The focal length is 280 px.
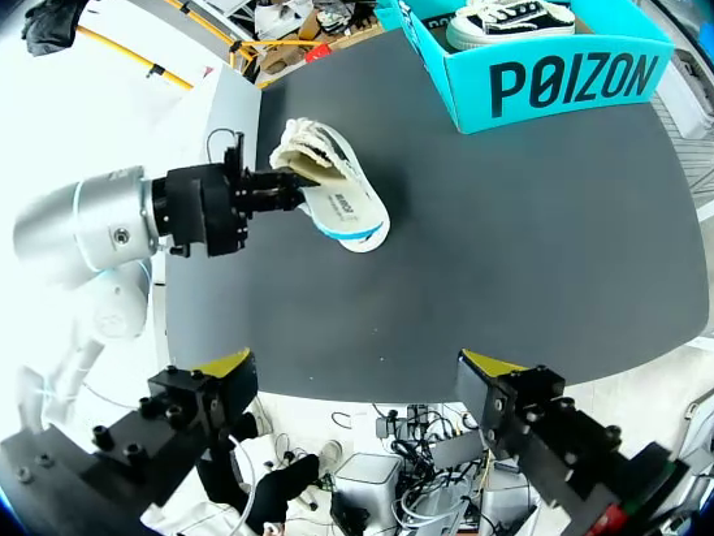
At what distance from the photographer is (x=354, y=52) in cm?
43.9

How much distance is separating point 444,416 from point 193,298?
939mm

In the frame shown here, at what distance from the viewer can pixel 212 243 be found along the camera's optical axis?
20.9cm

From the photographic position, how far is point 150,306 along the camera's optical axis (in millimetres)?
936

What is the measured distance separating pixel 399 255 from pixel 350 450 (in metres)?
1.243

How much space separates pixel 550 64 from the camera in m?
0.183

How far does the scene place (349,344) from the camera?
38.2 centimetres

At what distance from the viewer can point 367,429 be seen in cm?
102.4

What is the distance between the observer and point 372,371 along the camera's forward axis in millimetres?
363

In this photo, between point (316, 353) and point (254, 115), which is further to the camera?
point (254, 115)

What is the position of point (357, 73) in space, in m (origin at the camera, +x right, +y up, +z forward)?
(-0.001, 0.370, 0.428)

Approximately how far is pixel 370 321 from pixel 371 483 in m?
0.828

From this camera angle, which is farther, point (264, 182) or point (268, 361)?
point (268, 361)

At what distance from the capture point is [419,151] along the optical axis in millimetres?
362

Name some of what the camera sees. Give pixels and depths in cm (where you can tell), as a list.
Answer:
- box (563, 80)
- table (500, 237): 30.7 cm

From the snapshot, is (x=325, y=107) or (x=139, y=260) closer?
(x=139, y=260)

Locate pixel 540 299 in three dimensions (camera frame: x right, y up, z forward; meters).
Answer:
(0.223, -0.040, 0.278)

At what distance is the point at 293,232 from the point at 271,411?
4.513 ft
